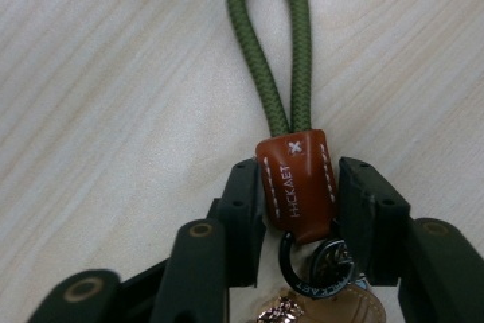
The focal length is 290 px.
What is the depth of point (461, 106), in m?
0.11
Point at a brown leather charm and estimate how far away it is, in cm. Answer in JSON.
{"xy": [293, 158], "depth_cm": 8.7}
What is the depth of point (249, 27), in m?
0.10
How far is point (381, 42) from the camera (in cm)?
10.7
